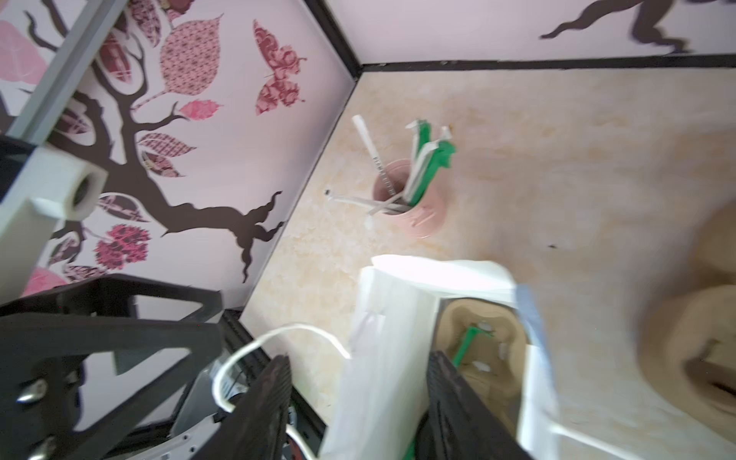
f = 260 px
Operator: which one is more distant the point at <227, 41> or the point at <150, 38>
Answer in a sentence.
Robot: As for the point at <227, 41> and the point at <150, 38>, the farther away is the point at <227, 41>.
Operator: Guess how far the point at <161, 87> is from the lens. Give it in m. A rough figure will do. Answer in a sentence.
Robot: By my estimate, the point at <161, 87> is 0.46m from the camera.
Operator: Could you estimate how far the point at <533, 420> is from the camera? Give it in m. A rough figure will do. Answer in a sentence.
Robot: The z-distance from the camera to the point at <533, 420> is 0.14m.
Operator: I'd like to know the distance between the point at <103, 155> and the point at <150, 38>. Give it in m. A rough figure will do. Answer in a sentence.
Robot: The distance separating the point at <103, 155> and the point at <150, 38> is roughly 0.20m.
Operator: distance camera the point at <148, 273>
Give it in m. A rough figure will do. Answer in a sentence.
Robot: The z-distance from the camera to the point at <148, 273> is 0.53m.
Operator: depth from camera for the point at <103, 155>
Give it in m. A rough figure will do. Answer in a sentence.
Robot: The distance between the lens and the point at <103, 155> is 0.43m.
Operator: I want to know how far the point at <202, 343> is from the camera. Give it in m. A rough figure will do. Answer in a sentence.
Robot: The distance from the camera to the point at <202, 343> comes out to 0.13m.
